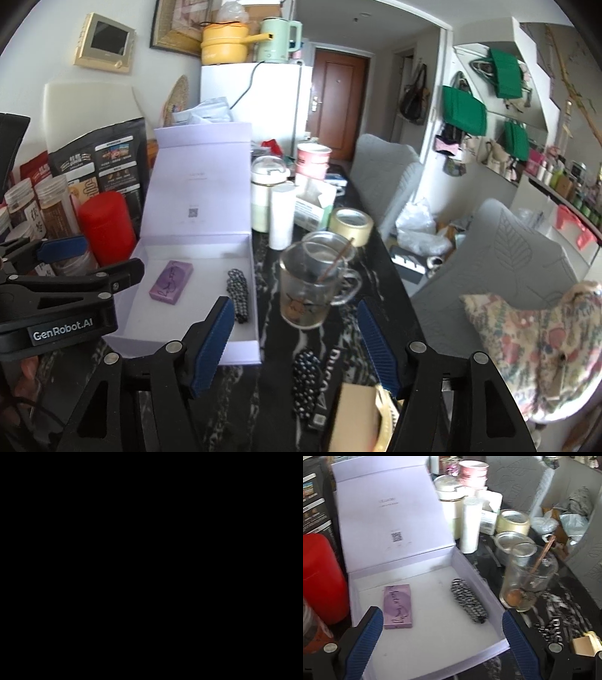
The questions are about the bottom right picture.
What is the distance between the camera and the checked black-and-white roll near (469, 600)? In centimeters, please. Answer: Approximately 32.6 centimeters.
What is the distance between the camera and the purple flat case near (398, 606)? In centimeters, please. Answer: Approximately 32.2 centimeters.
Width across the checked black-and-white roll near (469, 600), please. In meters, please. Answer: Roughly 0.033 meters.
